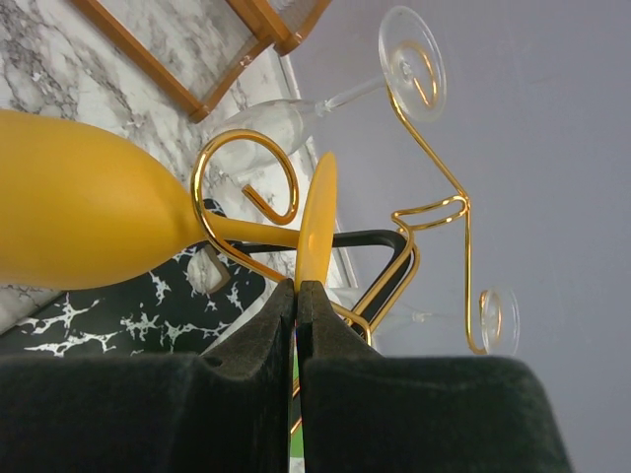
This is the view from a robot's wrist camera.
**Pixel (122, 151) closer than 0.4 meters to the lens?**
yep

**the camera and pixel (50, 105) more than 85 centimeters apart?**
nope

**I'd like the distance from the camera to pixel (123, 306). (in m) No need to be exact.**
approx. 0.38 meters

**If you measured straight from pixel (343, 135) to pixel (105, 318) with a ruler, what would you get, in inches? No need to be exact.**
approx. 16 inches

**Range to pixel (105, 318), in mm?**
approx. 365 millimeters

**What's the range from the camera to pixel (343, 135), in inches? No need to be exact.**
approx. 23 inches

